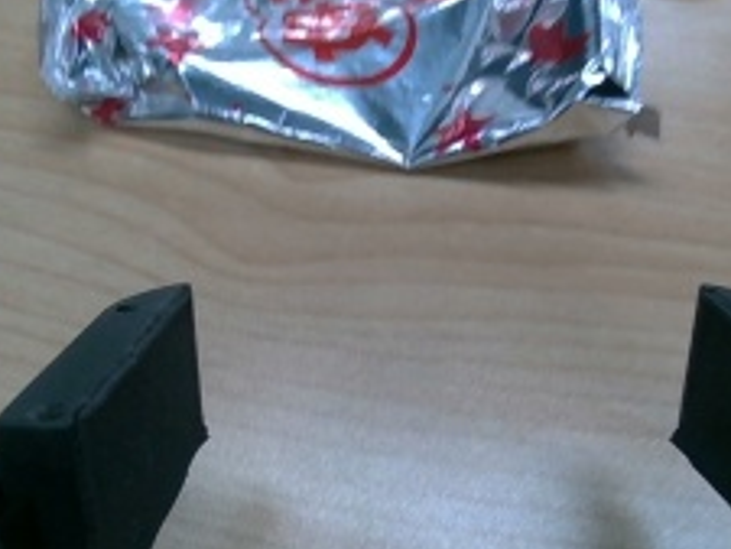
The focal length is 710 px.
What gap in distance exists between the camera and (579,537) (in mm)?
114

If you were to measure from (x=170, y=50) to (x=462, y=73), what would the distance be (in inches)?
2.75

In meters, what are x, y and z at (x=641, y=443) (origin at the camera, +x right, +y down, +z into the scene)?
(0.049, 0.030, 0.123)

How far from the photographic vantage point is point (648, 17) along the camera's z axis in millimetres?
193

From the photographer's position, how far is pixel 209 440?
12.6 cm

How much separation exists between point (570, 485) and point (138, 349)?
78 millimetres

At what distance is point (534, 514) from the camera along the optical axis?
0.12 metres

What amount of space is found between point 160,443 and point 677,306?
0.10 metres

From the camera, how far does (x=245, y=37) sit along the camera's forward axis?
172 mm

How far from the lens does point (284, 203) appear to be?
0.521 feet

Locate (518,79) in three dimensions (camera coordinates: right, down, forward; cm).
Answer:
(3.4, -4.3, 15.5)

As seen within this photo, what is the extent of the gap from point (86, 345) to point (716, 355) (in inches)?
3.03

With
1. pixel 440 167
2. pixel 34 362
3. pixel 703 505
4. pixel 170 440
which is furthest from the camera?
pixel 440 167

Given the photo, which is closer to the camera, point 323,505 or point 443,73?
point 323,505

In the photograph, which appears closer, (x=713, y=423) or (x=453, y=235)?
(x=713, y=423)

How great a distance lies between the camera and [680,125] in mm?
169

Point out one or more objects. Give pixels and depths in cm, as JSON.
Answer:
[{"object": "wrapper", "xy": [342, 21], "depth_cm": 17.2}]

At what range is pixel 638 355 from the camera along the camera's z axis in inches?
5.23
